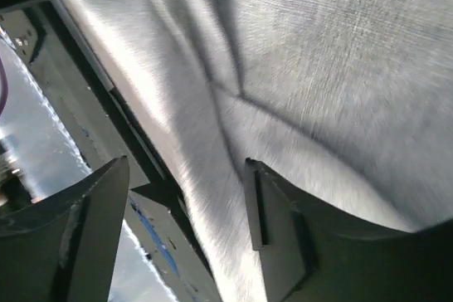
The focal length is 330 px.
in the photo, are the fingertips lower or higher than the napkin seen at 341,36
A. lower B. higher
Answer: A
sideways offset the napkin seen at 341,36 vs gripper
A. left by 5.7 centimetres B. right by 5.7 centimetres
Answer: B
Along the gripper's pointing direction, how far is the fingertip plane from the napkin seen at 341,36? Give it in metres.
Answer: 0.018 metres
